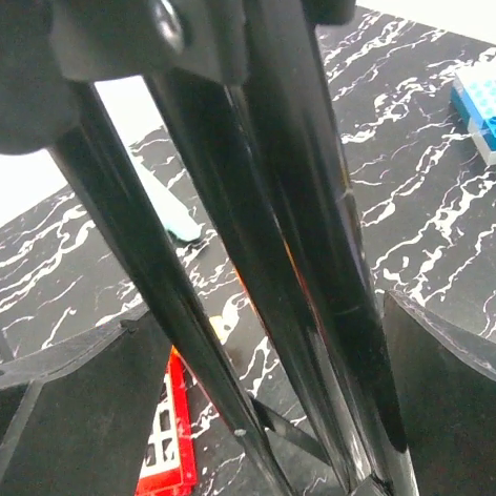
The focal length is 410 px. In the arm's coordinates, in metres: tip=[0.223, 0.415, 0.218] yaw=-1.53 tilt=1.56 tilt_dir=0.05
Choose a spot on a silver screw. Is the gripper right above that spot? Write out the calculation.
Silver screw: at (168, 23)
Where the gripper would land: (327, 448)
Offset right in the picture ≈ 0.008 m, after correcting for the viewing angle (in raw pixels, the point is left of the landing spot)
Offset up in the picture ≈ -0.033 m, after correcting for the viewing angle (in raw pixels, the point is above the landing spot)
Picture right, in the arm's axes = (cos(yaw), sin(yaw)) = (cos(-1.53), sin(-1.53)) = (0.041, -0.999)
Picture up, in the arm's axes = (-sin(yaw), cos(yaw)) = (0.999, 0.041)
Move = offset right × picture right + offset up × picture up = 0.008 × (0.041, -0.999) + (-0.033) × (0.999, 0.041) = (-0.033, -0.009) m
Goal = tip + move = (0.223, 0.415) + (-0.033, -0.009) = (0.190, 0.406) m
Length of the move = √((-0.033)² + (-0.009)²) = 0.034 m
Lined up (within 0.02 m)? 0.034 ≥ 0.02, so no
